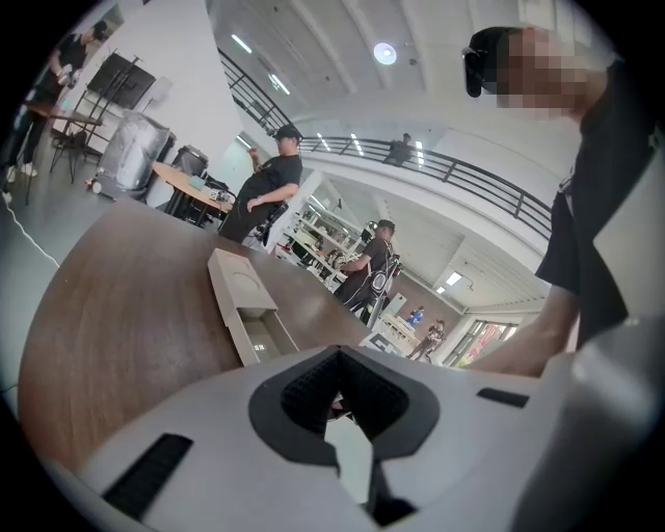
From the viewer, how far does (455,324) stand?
479.9 centimetres

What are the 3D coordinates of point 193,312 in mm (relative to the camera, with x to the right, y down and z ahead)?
(-293, 93, 254)

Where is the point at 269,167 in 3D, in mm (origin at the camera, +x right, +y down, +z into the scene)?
(-573, -873, 1178)

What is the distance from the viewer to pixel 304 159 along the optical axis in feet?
12.050

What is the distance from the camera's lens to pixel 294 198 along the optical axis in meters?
3.381

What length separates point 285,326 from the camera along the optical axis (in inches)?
17.52

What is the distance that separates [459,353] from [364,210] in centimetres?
569.3

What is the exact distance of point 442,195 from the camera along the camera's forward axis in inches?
74.07

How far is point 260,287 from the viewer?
0.408 m

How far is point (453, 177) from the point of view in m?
2.056

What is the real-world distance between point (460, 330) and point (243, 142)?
391.11 inches

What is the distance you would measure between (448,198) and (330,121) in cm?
603.8

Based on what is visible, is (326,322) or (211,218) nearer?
(326,322)

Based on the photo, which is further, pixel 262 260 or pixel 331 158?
pixel 331 158

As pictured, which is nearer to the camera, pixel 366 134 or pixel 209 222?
pixel 209 222

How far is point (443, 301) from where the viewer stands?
17.066 ft

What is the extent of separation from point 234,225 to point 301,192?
2.524 m

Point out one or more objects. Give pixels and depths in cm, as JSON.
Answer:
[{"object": "box", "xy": [236, 286], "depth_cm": 33.4}]
